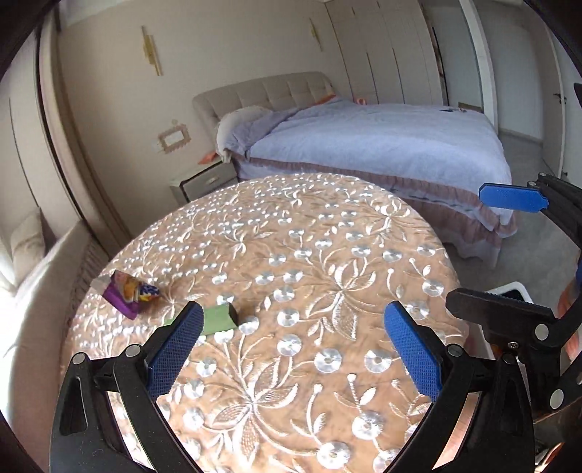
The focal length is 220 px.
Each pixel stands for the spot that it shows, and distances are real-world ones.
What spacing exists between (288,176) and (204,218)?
0.245 meters

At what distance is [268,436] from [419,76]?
358.7 centimetres

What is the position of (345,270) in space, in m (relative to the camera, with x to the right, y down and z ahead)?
(0.064, 0.031, 0.263)

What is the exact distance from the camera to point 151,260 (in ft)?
1.369

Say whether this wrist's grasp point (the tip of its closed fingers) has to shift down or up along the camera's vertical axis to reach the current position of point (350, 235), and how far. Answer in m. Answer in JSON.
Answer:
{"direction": "up", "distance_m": 0.047}

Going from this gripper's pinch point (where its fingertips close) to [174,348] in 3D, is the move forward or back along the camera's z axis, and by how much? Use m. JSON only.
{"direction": "back", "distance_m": 0.054}

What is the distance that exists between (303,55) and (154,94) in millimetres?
1963

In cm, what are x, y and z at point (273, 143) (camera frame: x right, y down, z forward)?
(-12.0, -65.2, 134.8)

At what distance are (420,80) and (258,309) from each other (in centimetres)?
347.1

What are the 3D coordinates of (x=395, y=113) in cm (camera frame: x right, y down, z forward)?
(75.5, -95.0, 130.9)

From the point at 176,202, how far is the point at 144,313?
68.97 inches

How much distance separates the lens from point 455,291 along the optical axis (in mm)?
79

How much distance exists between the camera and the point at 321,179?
50.2 centimetres

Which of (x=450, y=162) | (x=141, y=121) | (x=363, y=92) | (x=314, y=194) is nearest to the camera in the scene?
(x=314, y=194)

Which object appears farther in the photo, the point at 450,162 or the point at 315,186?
the point at 450,162

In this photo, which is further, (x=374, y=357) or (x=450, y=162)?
(x=450, y=162)

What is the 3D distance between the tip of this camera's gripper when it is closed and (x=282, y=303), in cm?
12.4

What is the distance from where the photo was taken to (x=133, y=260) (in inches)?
17.69

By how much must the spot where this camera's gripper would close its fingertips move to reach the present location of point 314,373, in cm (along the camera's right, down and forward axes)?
(2.0, 7.9, 4.3)

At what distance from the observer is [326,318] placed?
218mm

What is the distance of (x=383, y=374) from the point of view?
0.152 meters

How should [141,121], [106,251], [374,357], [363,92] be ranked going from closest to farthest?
1. [374,357]
2. [106,251]
3. [141,121]
4. [363,92]

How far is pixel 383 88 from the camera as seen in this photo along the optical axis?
256.0 centimetres

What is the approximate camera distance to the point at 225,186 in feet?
5.438

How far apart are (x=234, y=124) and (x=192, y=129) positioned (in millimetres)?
464

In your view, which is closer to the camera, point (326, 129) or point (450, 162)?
point (450, 162)

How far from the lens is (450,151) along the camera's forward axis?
61.9cm
